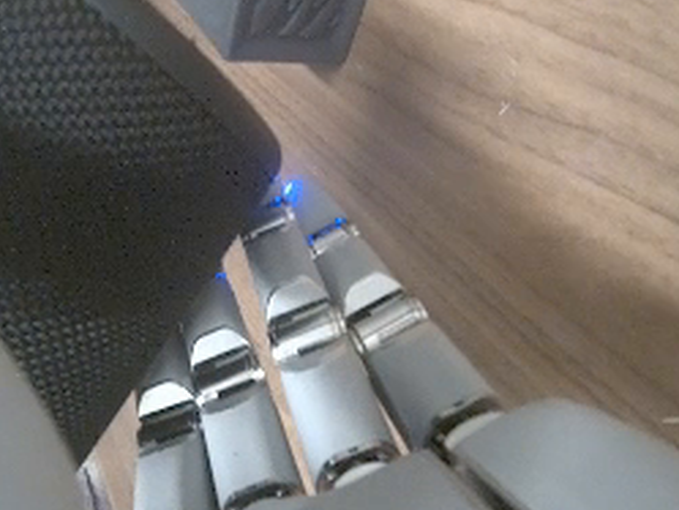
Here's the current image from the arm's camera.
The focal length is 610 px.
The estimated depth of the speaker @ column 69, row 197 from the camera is 10.0cm.
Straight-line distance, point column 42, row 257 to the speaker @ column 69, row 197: 1.1cm.
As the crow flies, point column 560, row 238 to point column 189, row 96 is 12.4cm.
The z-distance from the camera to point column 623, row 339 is 17.5cm.
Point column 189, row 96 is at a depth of 10.1cm.
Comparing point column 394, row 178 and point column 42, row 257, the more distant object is point column 394, row 178.
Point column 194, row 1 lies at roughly 23.9cm from the camera.
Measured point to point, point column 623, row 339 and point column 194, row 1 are 18.1cm apart.
